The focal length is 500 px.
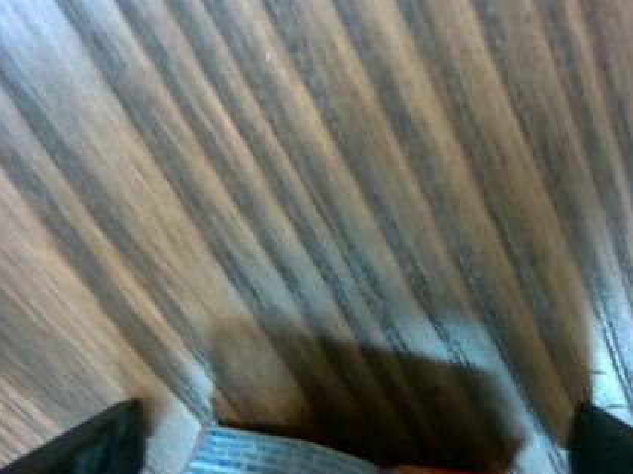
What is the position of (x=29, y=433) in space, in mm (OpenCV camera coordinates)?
(-57, 40, 103)

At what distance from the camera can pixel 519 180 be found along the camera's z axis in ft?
0.23

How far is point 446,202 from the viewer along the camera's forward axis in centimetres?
7.4

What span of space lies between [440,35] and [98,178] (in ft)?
0.18

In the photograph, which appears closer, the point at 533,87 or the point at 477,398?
the point at 533,87

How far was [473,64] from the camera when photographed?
66 millimetres

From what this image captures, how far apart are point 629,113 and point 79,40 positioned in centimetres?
7.7

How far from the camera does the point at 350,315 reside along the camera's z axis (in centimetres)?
8.4

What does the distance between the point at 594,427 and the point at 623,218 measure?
0.122ft

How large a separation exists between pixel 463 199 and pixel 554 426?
0.169ft

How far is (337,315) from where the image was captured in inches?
3.33

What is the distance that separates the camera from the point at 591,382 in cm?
8.6

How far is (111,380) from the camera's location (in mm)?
95

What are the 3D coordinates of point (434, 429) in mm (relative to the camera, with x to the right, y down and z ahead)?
(23, 38, 94)

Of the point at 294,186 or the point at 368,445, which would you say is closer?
the point at 294,186

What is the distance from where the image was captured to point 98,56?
70 millimetres

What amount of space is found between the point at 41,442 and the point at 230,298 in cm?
5.5

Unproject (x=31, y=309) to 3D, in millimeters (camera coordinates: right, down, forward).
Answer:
(-49, 13, 89)

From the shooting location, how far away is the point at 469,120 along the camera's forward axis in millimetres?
69
